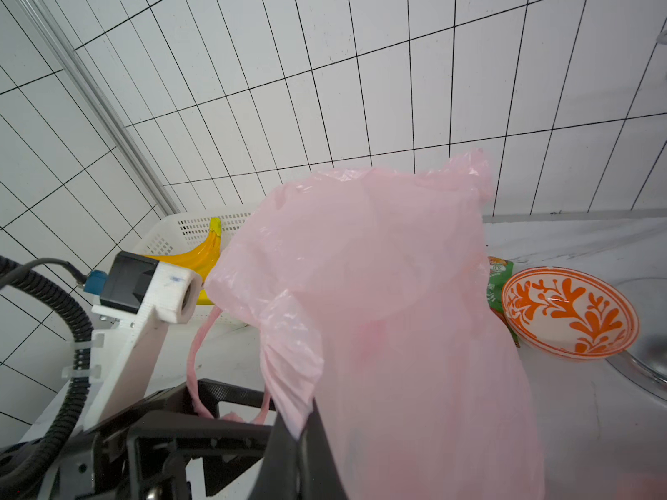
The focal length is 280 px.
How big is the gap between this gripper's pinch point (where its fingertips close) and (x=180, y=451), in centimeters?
8.3

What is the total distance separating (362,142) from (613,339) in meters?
0.424

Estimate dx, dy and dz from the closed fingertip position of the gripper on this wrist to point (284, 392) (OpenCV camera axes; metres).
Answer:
(-0.004, -0.009, -0.008)

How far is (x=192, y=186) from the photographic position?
71.9 centimetres

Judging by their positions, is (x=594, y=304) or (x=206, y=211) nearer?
(x=594, y=304)

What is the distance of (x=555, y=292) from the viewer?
39.7cm

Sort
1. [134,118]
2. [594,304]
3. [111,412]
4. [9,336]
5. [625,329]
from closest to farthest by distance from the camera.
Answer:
1. [111,412]
2. [625,329]
3. [594,304]
4. [9,336]
5. [134,118]

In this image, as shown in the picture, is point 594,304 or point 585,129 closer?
point 594,304

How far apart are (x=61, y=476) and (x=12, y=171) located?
0.663 metres

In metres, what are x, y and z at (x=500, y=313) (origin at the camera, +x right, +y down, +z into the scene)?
(0.210, 0.076, 0.390)

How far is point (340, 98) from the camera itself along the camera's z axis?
0.502 m

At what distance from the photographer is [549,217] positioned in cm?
54.3

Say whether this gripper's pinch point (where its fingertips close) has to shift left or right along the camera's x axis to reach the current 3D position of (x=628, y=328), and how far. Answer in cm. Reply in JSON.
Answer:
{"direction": "right", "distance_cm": 31.2}

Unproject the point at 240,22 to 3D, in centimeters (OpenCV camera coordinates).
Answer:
(-15.8, -35.7, 45.3)

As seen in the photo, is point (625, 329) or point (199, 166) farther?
point (199, 166)

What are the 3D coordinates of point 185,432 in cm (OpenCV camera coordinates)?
(-7.0, 8.1, 12.5)

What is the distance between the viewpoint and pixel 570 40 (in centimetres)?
40.3

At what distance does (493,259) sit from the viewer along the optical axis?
46.3 centimetres

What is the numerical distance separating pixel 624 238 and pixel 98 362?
0.644 meters

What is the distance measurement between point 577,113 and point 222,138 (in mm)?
621

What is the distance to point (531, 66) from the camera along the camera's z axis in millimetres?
426

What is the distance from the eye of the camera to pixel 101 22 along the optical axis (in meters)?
0.495

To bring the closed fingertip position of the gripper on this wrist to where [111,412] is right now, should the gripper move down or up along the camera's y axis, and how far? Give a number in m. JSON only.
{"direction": "down", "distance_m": 0.029}

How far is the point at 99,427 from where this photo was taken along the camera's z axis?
0.122m

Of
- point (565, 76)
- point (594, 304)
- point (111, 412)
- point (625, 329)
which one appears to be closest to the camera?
point (111, 412)

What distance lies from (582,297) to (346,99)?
427 mm

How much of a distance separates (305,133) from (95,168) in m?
0.518
